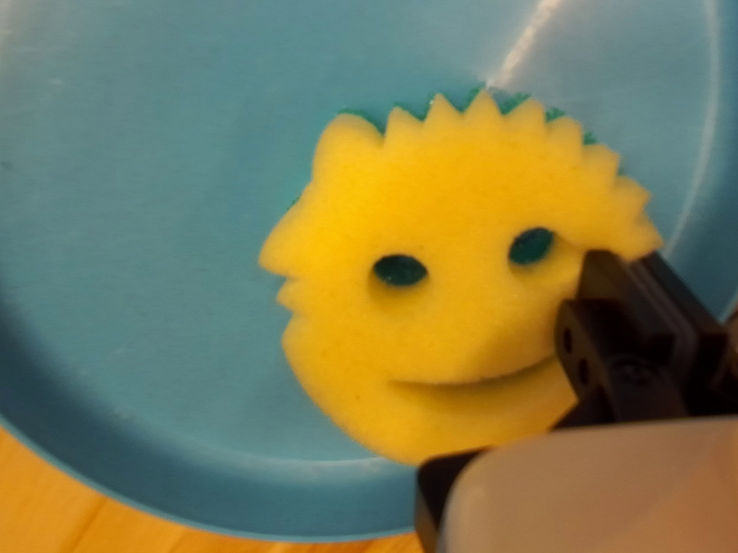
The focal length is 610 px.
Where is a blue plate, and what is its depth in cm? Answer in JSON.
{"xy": [86, 132], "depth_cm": 16.2}
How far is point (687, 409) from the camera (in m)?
0.114
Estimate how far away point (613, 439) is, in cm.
7.7
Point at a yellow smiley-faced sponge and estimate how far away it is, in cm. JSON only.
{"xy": [438, 231], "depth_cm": 14.9}
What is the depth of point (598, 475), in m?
0.072
